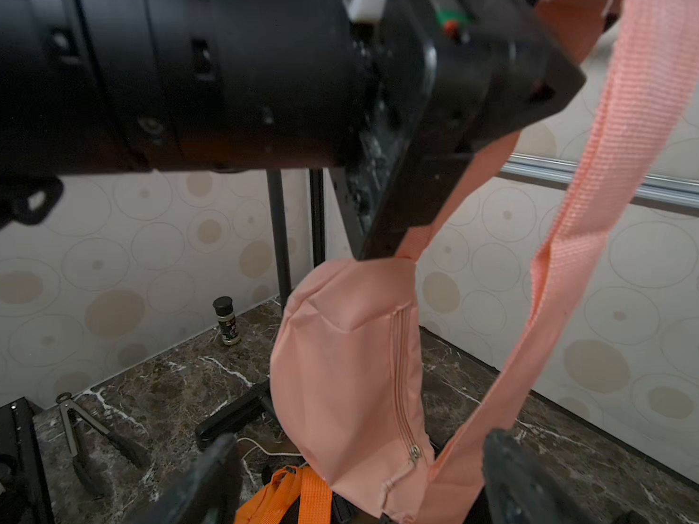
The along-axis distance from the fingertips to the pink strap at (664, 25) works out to 3.7 centimeters.
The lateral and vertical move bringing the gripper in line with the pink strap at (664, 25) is 7.7 centimeters right and 10.4 centimeters up.
